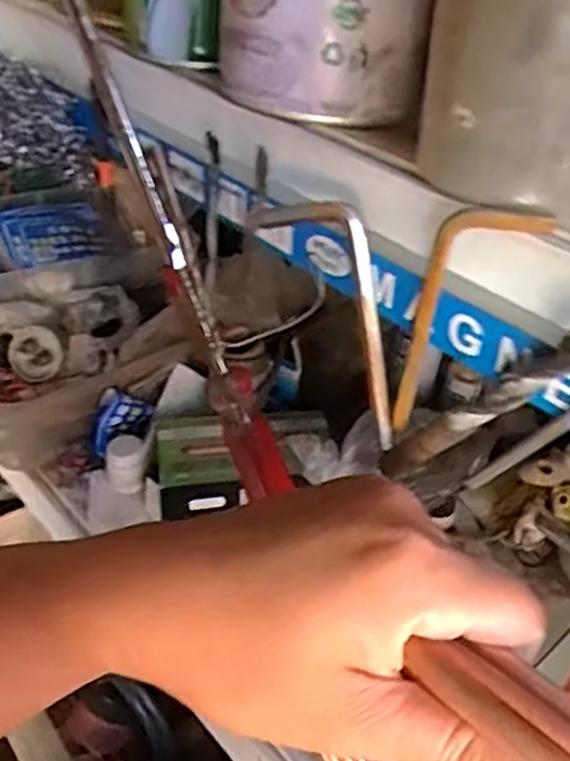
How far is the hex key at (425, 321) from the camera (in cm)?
22.5
